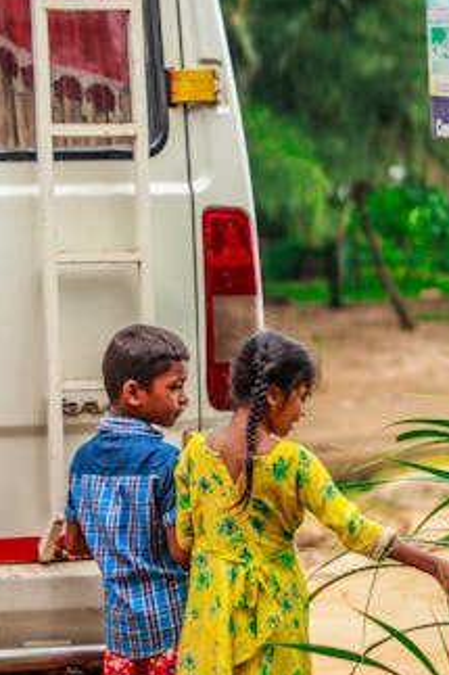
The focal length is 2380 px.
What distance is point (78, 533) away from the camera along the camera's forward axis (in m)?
5.57

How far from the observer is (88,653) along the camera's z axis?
5.65 m

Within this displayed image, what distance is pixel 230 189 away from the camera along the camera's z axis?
5.89 meters

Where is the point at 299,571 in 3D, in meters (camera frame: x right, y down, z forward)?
(0.17, 0.53, 5.39)

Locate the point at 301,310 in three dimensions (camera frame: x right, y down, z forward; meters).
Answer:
(0.95, -0.33, 29.31)

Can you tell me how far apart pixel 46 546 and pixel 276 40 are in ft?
59.4

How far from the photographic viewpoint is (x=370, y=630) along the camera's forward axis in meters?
9.57

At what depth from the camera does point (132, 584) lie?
5494 millimetres

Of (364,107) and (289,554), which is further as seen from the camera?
(364,107)

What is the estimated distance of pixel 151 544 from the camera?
548 centimetres

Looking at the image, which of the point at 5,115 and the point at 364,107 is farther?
the point at 364,107

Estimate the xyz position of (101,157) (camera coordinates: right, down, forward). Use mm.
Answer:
(-301, -438, 5803)

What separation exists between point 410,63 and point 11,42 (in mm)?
17704

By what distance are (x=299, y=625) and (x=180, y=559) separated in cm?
31

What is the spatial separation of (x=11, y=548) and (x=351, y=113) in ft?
59.1

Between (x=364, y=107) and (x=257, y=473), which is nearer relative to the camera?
(x=257, y=473)

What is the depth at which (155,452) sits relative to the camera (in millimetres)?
5482

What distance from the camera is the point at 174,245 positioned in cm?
583

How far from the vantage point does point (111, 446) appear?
550 centimetres

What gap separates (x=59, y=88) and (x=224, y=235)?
1.78ft

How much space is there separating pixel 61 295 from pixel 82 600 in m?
0.73
